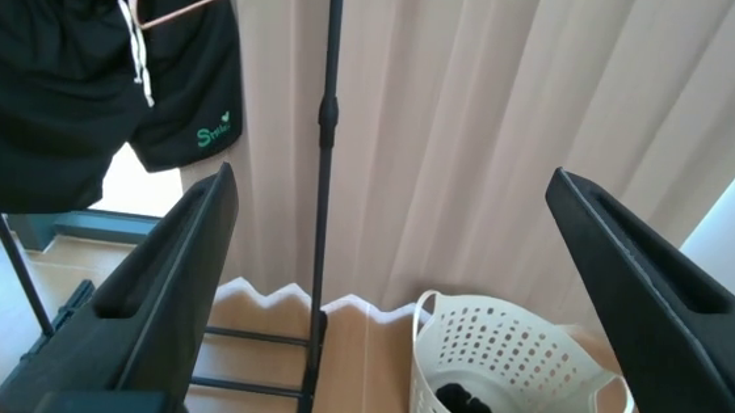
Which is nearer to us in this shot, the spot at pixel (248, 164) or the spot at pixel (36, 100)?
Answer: The spot at pixel (36, 100)
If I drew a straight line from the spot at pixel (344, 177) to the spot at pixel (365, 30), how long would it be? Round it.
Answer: ~15 inches
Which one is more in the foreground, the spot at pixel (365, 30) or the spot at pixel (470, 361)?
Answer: The spot at pixel (365, 30)
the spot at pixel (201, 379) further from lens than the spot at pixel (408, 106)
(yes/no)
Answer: Yes
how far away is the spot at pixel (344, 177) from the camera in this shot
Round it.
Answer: ~44 inches
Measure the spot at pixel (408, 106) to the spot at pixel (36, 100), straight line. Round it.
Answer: ~28 inches
